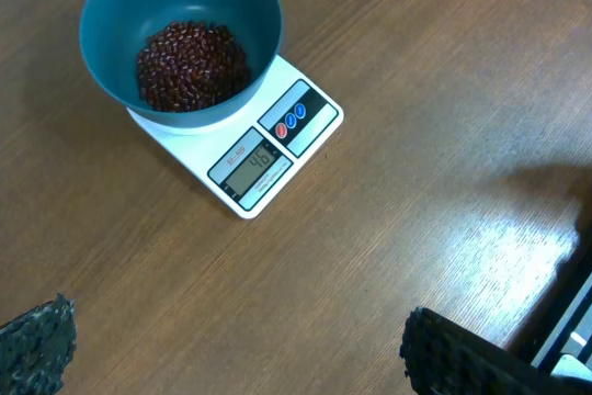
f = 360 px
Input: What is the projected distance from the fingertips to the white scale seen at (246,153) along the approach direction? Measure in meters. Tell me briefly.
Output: Approximately 0.263 m.
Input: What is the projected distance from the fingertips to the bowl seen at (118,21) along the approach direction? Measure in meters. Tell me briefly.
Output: Approximately 0.299 m.
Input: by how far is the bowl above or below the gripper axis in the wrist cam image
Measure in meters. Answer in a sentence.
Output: Go 0.075 m up.
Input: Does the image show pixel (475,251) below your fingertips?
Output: No.
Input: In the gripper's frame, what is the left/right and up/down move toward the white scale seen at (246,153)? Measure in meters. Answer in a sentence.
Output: Move the gripper 0.001 m right and 0.042 m down.
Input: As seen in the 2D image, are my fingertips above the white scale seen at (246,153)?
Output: No.
